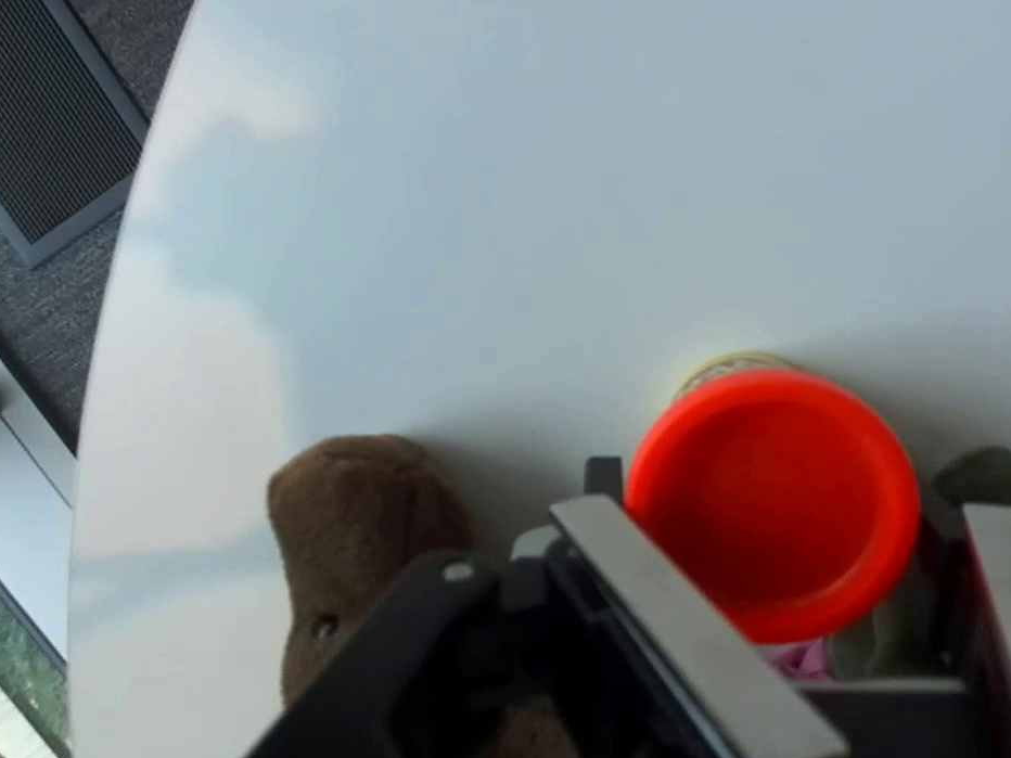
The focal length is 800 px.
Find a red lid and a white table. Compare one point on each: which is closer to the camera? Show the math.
Red lid: at (775, 499), depth ≈ 14.5 cm
White table: at (667, 162), depth ≈ 18.1 cm
Compare the depths: 14.5 < 18.1
Closer to the camera: red lid
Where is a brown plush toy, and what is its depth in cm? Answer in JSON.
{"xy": [362, 532], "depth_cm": 16.3}
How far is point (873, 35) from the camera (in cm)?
17.0
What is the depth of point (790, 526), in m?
0.14
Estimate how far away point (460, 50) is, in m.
0.18
